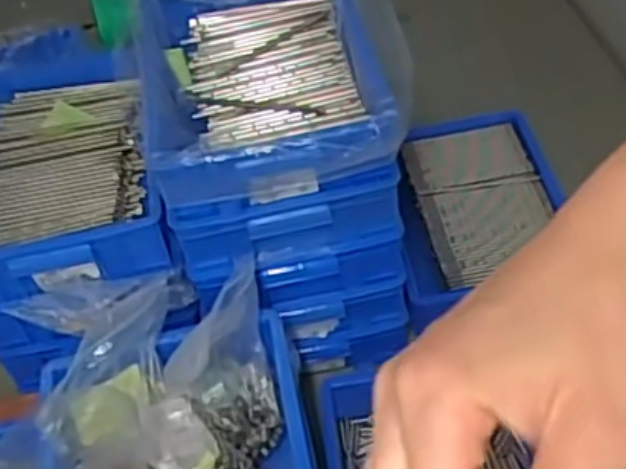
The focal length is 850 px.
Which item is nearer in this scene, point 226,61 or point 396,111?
point 396,111

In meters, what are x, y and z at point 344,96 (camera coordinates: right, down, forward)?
(0.044, -0.191, 1.174)

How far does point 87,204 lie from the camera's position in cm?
124.3

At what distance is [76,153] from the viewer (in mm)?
1311

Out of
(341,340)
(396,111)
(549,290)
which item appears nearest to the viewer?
(549,290)

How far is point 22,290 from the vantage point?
45.90 inches

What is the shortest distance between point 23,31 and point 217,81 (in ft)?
3.25

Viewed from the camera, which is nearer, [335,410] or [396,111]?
[396,111]

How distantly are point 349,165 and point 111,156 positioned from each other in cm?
43.2

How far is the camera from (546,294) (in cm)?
21.8

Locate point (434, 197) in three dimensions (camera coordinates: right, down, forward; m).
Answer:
(0.225, -0.069, 1.568)

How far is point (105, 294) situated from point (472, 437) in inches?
40.04

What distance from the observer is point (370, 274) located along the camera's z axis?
4.151 feet

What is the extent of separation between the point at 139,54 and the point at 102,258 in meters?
0.32

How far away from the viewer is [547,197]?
158.2 centimetres

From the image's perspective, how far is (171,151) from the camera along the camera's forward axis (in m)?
1.05

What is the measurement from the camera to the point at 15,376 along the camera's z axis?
1.29 meters

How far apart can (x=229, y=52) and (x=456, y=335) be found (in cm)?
112.1

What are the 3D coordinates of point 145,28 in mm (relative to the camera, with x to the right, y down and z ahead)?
(-247, -305, 1251)

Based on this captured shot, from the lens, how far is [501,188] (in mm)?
1565

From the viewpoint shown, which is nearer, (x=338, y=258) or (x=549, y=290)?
(x=549, y=290)

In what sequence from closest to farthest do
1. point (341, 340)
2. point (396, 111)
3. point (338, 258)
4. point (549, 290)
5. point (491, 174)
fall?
1. point (549, 290)
2. point (396, 111)
3. point (338, 258)
4. point (341, 340)
5. point (491, 174)

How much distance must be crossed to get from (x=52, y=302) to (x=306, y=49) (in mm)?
507
